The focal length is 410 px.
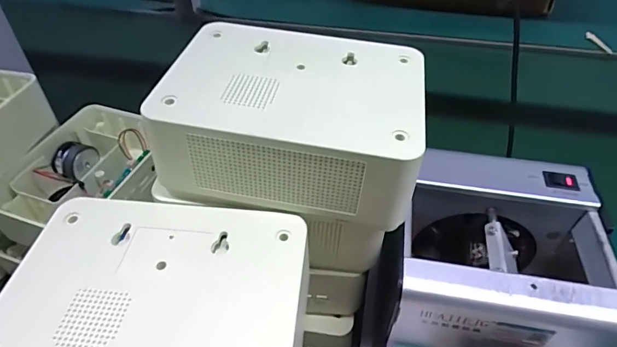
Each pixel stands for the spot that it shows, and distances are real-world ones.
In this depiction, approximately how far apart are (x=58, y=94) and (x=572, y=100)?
0.81m

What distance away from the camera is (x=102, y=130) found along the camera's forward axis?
16.51 inches

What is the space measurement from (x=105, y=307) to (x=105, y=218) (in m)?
0.05

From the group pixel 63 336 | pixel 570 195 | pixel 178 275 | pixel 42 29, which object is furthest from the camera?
pixel 42 29

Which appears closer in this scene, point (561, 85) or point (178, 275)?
point (178, 275)

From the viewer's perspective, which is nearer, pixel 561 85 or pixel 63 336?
pixel 63 336

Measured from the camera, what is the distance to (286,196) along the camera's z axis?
8.60 inches

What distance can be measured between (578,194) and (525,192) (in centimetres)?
3.1

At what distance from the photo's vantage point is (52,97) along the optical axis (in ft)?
1.55

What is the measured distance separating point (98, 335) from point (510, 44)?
763mm

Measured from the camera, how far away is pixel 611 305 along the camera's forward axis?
0.705ft

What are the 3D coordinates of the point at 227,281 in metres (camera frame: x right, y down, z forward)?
(-0.041, 0.054, 0.209)

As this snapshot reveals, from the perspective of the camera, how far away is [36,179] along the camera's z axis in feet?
1.20

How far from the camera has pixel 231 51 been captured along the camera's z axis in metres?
0.24

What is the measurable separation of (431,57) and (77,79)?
53.0 cm

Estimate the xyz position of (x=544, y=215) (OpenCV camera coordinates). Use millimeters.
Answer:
(161, 28, 282)

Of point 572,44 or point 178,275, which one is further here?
point 572,44

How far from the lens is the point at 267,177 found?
0.694ft

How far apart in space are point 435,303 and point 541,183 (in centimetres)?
11.9

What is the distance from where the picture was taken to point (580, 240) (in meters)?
0.27

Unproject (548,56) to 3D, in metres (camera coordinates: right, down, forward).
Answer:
(0.419, -0.205, 0.723)

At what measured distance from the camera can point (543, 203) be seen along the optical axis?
0.909ft

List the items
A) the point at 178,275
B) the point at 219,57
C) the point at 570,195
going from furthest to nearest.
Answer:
the point at 570,195 > the point at 219,57 > the point at 178,275
